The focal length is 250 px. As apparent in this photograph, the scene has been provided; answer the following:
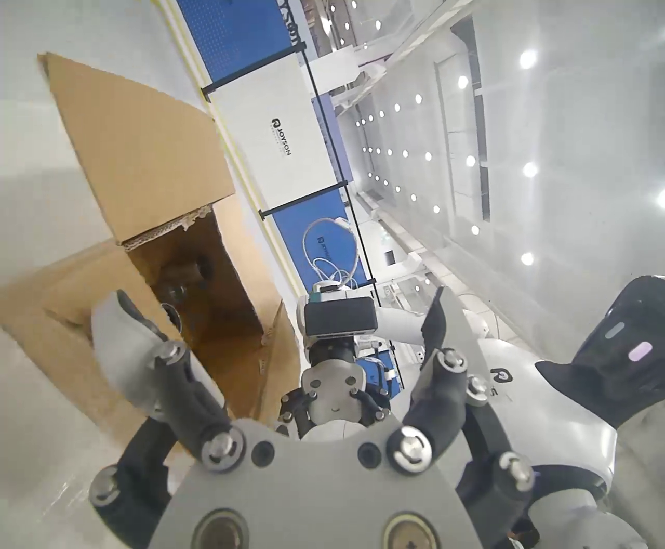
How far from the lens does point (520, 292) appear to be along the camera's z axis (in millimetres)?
5211

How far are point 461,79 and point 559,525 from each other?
665.8 cm

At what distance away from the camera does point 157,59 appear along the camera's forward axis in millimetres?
1738

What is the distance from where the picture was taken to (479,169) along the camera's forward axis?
5.190m

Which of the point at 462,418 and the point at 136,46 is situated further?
the point at 136,46

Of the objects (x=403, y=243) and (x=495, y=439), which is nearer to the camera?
(x=495, y=439)

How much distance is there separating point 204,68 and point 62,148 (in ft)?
9.247

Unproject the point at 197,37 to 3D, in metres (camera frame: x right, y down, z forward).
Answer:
(-1.128, -2.257, 2.157)

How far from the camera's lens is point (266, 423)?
29.0 cm

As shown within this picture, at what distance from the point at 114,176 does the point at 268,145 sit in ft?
9.233

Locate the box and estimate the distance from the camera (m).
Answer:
(156, 156), 0.210 m

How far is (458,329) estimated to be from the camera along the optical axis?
0.320 ft

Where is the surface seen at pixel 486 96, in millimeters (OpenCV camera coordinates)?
(3128, -3393, 4372)

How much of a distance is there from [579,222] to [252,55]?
503.8 cm

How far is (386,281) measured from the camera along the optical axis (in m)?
7.017

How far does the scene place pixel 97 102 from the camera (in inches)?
5.88

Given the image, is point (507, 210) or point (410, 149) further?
point (410, 149)

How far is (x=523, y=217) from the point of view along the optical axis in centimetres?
455.7
